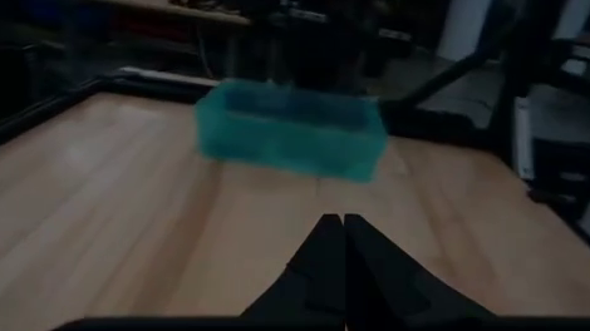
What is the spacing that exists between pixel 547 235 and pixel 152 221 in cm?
46.7

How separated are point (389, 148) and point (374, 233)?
609 mm

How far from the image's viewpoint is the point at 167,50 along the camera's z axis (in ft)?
12.96

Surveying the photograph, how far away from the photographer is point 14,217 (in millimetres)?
385

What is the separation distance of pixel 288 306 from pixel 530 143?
73.3 centimetres

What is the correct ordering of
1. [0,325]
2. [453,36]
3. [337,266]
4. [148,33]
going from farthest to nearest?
[453,36] → [148,33] → [0,325] → [337,266]

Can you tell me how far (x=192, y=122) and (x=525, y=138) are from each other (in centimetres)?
55.6

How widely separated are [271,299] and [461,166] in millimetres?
658

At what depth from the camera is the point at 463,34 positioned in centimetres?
491.2

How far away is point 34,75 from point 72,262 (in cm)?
235.0

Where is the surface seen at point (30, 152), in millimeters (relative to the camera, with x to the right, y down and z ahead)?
(-323, -16, 504)

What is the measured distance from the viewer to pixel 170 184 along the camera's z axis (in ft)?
1.57

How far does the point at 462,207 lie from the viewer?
0.53 metres

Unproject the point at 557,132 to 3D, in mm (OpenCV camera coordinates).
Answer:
(496, -63, 744)

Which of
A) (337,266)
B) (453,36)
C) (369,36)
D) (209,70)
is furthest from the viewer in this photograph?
(453,36)

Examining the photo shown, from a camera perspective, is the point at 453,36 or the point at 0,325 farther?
the point at 453,36

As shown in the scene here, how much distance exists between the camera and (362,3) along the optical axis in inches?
21.31

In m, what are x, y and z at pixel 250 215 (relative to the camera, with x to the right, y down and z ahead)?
(-0.048, 0.054, 0.442)

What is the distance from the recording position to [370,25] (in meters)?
0.52

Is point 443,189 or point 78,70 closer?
point 443,189

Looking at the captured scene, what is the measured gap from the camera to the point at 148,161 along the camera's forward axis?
1.711 ft

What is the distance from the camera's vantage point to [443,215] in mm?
502

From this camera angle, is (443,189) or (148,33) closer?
(443,189)
